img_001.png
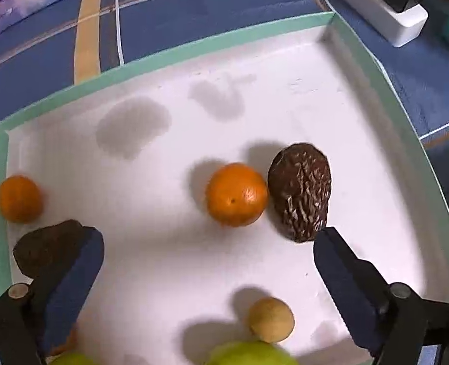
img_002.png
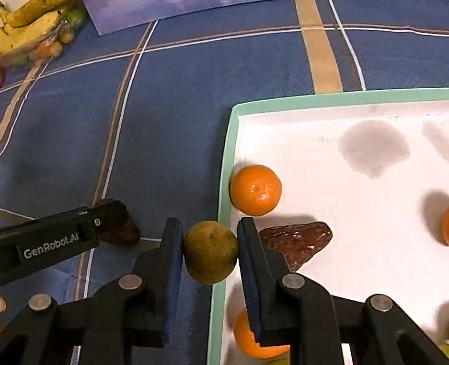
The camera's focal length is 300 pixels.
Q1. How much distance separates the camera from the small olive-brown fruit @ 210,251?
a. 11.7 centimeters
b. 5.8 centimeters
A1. a

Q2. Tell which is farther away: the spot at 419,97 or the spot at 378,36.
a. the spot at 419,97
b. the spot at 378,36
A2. b

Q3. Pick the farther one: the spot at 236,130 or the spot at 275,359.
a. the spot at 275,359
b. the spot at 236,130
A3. b

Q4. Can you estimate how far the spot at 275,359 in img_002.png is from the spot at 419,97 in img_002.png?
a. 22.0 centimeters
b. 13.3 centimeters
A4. a

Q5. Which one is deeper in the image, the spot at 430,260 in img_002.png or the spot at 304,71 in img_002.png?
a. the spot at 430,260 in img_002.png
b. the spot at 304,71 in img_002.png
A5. b

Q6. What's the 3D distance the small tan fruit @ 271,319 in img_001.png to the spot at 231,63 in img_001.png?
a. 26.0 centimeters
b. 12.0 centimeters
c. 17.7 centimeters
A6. c

